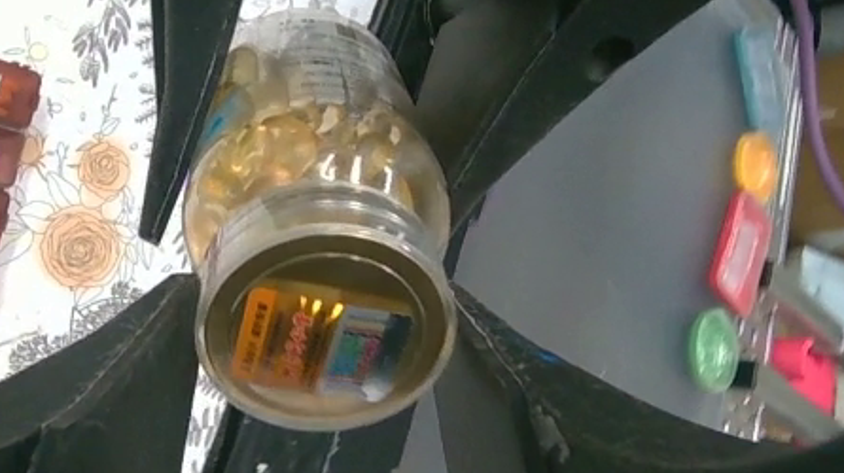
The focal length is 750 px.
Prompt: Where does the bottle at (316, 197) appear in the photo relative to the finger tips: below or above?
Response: Above.

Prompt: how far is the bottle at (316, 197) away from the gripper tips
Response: ~4.2 cm.

